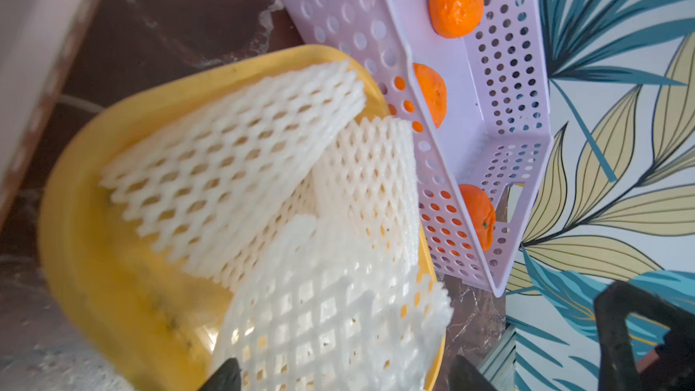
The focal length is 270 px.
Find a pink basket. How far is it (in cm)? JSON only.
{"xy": [490, 147], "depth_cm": 40.5}
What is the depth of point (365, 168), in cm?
13.6
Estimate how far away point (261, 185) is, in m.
0.109
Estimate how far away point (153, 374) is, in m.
0.094
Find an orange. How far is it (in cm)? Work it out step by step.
Location: (455, 1)
Opposite edges: (428, 7), (483, 7)
Apparent size = 483 - 428 = 55 px
Physical size: about 5.8 cm
Distance = focal length * physical size / apparent size = 270 * 5.8 / 55 = 28.5 cm
